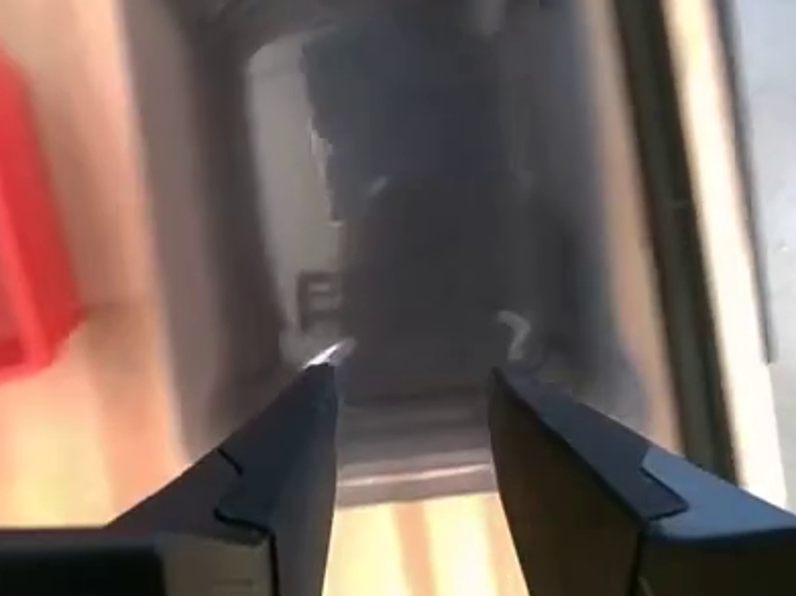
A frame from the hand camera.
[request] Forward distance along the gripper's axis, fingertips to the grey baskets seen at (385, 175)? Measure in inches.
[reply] 8.5
